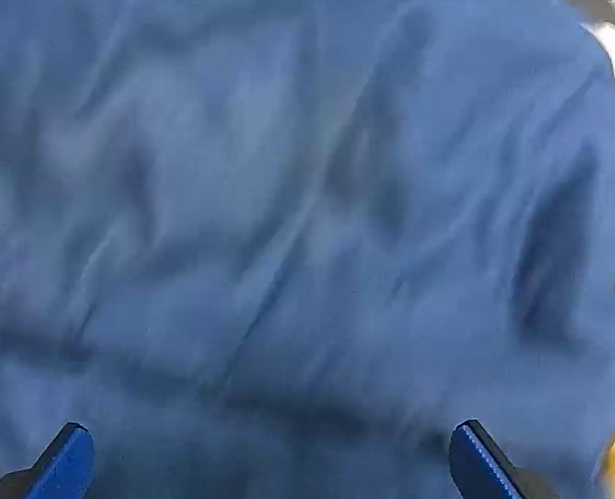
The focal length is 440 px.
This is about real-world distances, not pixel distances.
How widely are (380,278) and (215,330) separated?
0.07 metres

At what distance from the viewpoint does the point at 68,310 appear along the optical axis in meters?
0.15

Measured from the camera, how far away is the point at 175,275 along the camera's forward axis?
0.527ft

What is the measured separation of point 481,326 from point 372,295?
0.157 feet

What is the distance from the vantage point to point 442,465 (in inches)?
6.03

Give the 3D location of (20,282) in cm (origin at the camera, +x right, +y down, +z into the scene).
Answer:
(-11.5, 1.1, 15.2)

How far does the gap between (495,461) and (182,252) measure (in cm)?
12.6

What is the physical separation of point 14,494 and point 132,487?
88 millimetres

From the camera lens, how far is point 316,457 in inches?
6.08

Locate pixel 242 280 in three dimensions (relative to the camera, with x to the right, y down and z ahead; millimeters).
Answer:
(-24, 11, 162)

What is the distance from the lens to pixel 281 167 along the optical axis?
6.48 inches

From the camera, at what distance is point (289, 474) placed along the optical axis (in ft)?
0.50

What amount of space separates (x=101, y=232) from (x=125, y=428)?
76mm

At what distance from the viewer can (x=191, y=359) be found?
15.7 cm

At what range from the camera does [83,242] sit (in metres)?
0.16

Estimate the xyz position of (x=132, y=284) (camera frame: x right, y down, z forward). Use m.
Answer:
(-0.066, 0.012, 0.158)

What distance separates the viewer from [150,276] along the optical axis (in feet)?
0.52

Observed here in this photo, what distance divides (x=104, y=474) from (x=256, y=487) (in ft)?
0.20
